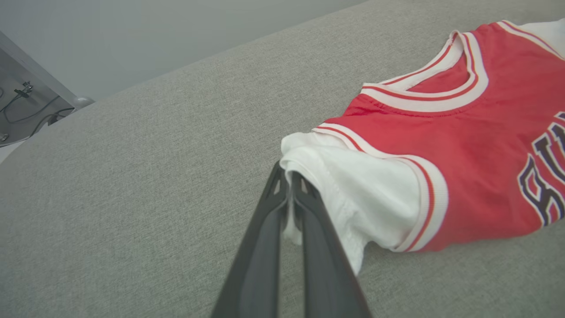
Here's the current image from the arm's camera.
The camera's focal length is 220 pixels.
When the spot at column 127, row 34 and the spot at column 503, row 160 are compared by distance to the camera, the closer is the spot at column 503, row 160.
The estimated depth of the spot at column 359, row 57 from the camera is 10 inches.
The straight-line distance between the spot at column 127, row 34 and the spot at column 435, row 282 is 24 inches.
